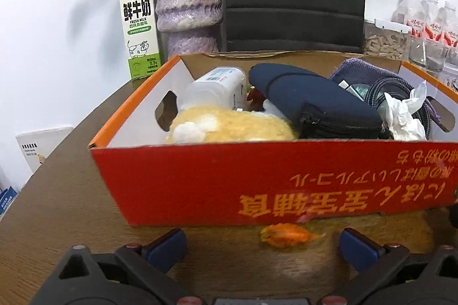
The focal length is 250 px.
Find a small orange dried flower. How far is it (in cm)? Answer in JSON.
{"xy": [286, 235], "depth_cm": 15.0}
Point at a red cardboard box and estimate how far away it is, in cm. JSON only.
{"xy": [198, 176], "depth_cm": 13.2}
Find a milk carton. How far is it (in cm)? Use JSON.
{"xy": [138, 24], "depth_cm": 39.5}
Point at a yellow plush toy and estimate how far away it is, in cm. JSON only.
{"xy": [232, 127], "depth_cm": 15.9}
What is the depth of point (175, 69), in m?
0.27
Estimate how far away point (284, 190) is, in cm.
14.2
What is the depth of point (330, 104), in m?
0.15
